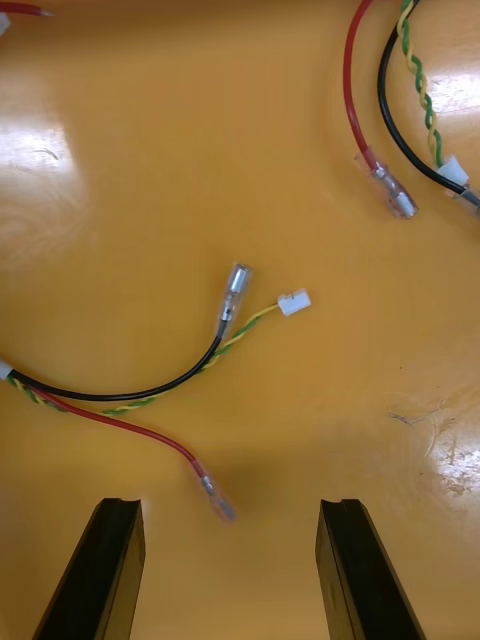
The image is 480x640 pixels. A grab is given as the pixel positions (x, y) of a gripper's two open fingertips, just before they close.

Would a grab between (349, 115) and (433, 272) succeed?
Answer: No

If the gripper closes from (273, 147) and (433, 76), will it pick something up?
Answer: Yes

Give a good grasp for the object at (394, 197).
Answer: [[317, 176], [411, 123]]

